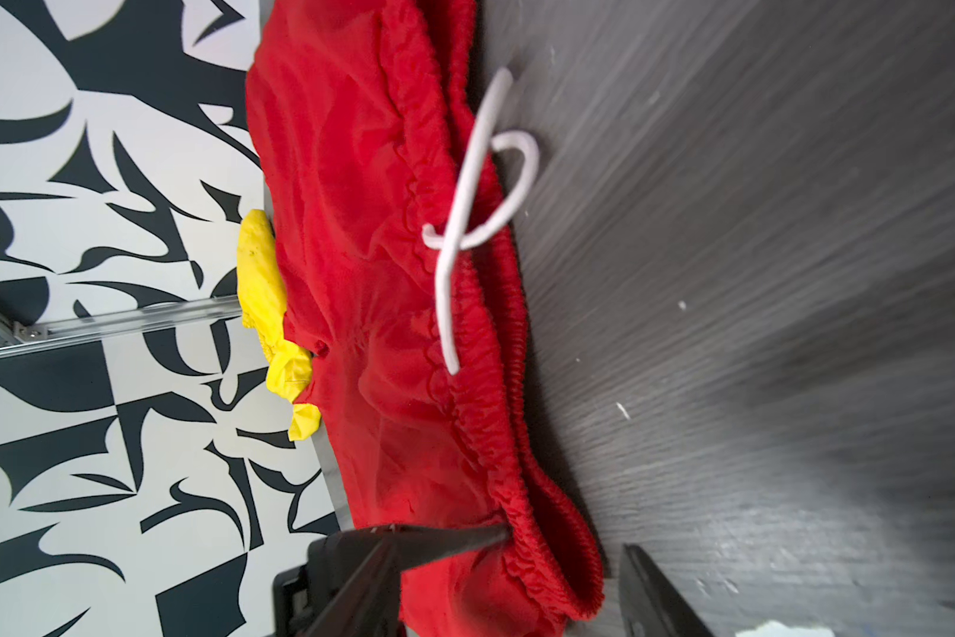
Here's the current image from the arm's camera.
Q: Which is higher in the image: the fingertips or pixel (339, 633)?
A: the fingertips
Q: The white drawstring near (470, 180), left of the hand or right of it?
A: left
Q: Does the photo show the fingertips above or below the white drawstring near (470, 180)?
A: below
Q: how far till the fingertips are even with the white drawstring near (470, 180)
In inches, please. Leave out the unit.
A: 3.8
